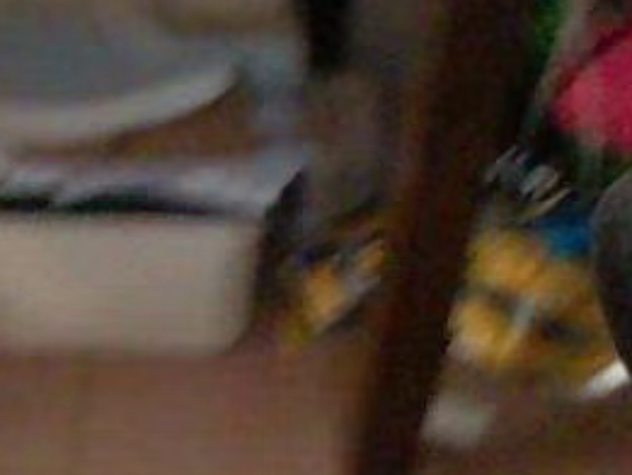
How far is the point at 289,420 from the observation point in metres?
1.021

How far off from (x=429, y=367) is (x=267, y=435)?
234mm

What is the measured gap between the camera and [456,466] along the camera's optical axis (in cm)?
99.3

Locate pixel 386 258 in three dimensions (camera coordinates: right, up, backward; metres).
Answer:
(0.054, -0.015, -0.783)

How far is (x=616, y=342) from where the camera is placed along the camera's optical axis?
10.2 cm

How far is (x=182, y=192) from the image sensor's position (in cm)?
92.4

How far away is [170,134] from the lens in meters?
0.960

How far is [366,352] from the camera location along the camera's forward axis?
0.854 m

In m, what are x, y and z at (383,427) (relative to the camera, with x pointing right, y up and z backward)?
(0.058, -0.164, -0.886)

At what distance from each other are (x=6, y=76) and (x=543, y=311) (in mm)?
567

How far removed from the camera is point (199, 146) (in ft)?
3.119

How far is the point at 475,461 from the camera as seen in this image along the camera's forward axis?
39.32 inches

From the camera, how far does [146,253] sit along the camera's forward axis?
0.962 meters

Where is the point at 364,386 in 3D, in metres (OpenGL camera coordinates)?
(0.041, -0.127, -0.870)
